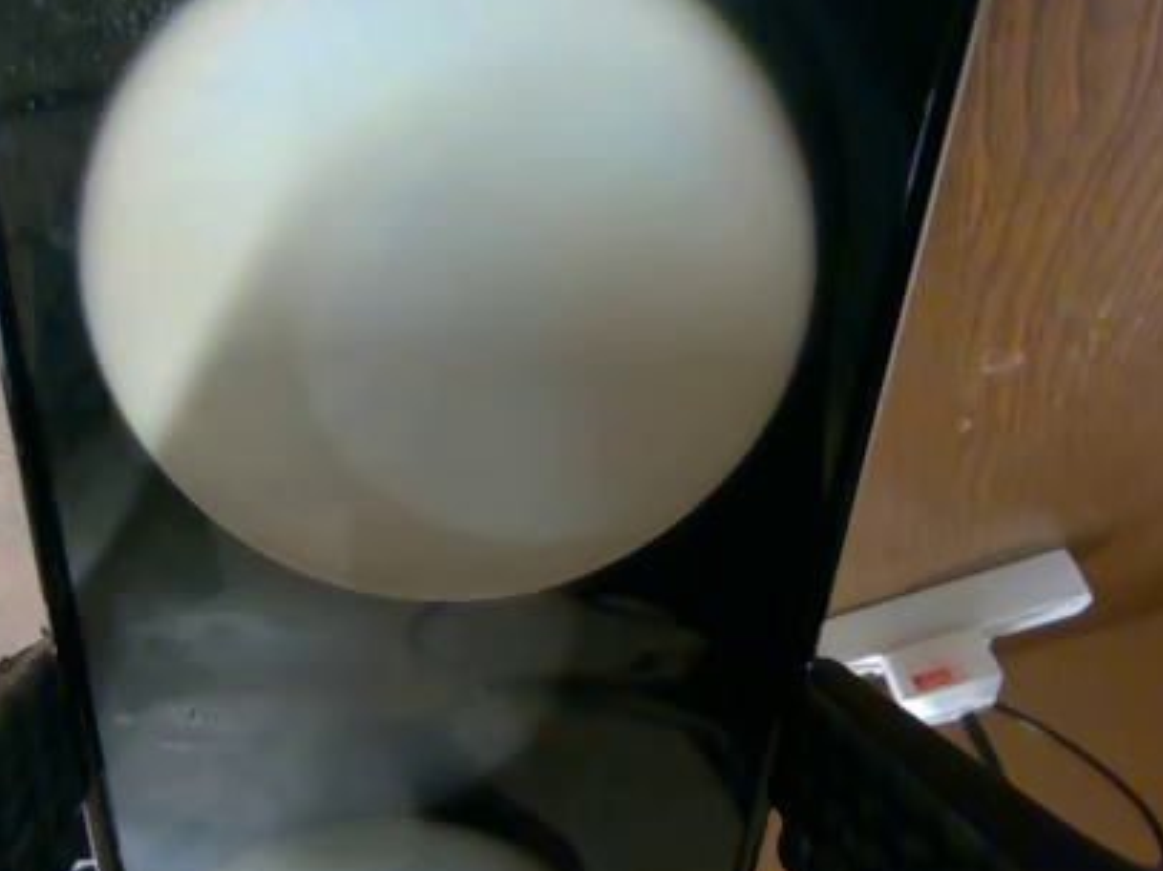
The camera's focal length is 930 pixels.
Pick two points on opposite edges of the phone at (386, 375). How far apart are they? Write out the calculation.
True span ≈ 7.2 cm
Endpoints: (4, 375), (883, 375)
Span in pixels = 883 - 4 = 879 px
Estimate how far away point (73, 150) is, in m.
0.067
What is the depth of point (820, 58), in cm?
6.5
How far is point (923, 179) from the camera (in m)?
0.069
